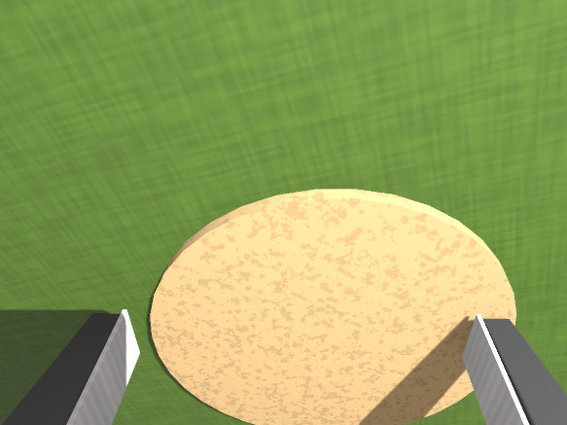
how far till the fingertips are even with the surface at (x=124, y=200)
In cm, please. Around 0.6 cm to go.
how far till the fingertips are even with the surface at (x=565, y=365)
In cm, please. Around 0.7 cm to go.
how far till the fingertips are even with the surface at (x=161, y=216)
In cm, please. Around 0.6 cm to go.
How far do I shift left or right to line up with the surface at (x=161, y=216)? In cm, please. My estimate is 3.3 cm left.
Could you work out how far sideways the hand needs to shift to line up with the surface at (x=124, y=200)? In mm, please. Roughly 41 mm left for the surface at (x=124, y=200).
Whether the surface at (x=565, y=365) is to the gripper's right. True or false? true
